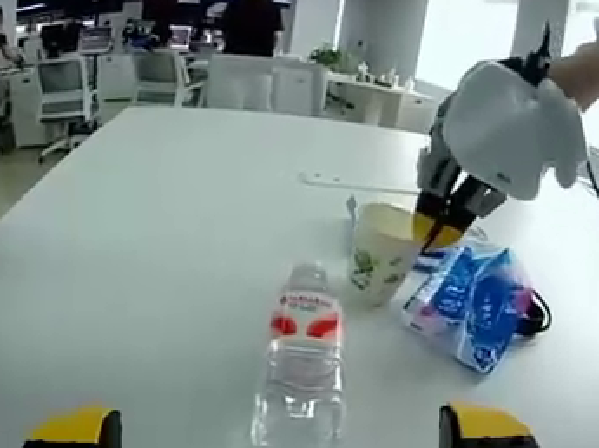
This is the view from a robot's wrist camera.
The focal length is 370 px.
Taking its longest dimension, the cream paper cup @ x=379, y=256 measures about 10 cm.
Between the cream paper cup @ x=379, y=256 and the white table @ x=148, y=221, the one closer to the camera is the cream paper cup.
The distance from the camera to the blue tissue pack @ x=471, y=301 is 30 cm.
